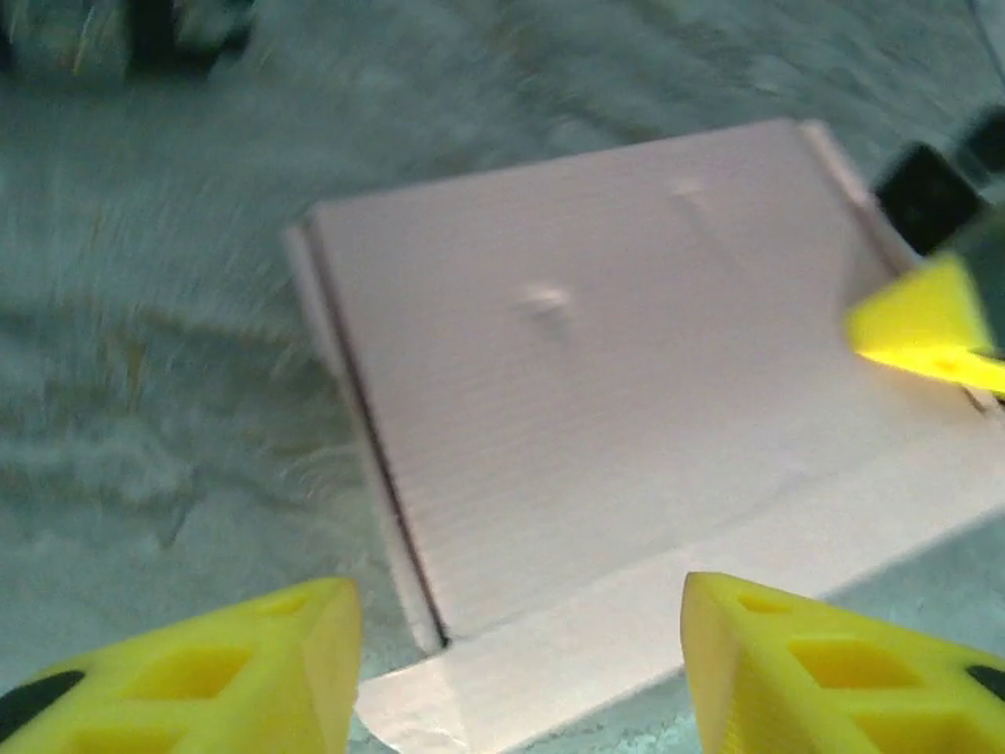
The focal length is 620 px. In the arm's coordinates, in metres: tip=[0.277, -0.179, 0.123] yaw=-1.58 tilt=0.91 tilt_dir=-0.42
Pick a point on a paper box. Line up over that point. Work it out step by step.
Paper box: at (608, 391)
Going straight down, the gripper lands at: (347, 610)
Error right in the picture ≈ 0.060 m
Error up in the picture ≈ 0.062 m
Picture right, in the arm's axes = (cos(yaw), sin(yaw)) = (cos(-1.58), sin(-1.58)) = (-0.009, -1.000)
Picture up, in the arm's axes = (-sin(yaw), cos(yaw)) = (1.000, -0.009)
Move = error right · picture right + error up · picture up = 0.060 · (-0.009, -1.000) + 0.062 · (1.000, -0.009) = (0.061, -0.061) m
Goal = tip + move = (0.277, -0.179) + (0.061, -0.061) = (0.338, -0.240) m
Length of the move = √(0.061² + (-0.061)²) = 0.086 m
Lined up before the move (within 0.02 m)? 0.086 ≥ 0.02, so no
